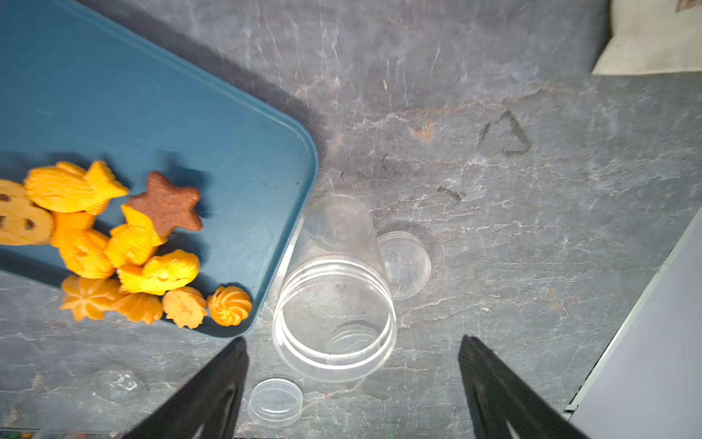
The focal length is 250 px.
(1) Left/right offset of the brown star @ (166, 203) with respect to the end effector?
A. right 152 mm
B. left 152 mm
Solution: B
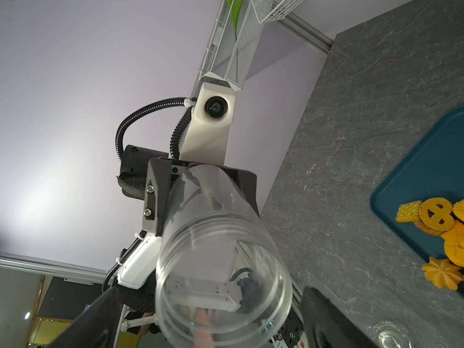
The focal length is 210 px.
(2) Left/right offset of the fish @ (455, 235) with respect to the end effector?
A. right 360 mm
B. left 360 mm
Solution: A
